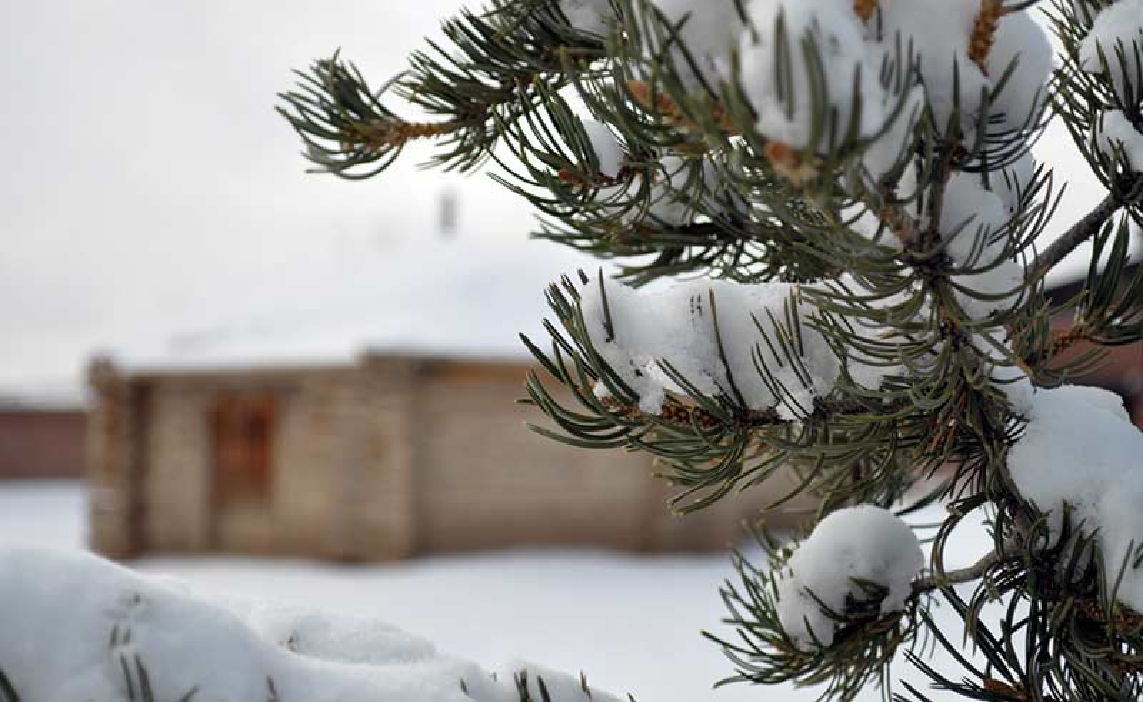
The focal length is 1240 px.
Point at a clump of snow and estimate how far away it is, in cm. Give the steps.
Location: (697, 342)
Edges: (583, 316), (886, 371)
Apparent span = sqrt((886 - 583)**2 + (371 - 316)**2) = 308 px
Actual span ~ 11.9 cm
Depth = focal length * actual span / apparent span = 1240 * 11.9 / 308 = 47.9 cm
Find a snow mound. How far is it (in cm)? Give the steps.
Location: (846, 571)
Edges: (782, 622), (907, 525)
Apparent span = sqrt((907 - 782)**2 + (622 - 525)**2) = 158 px
Actual span ~ 7.1 cm
Depth = focal length * actual span / apparent span = 1240 * 7.1 / 158 = 55.7 cm
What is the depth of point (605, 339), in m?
0.47
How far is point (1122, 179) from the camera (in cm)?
49.6
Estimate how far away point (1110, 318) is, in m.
0.48
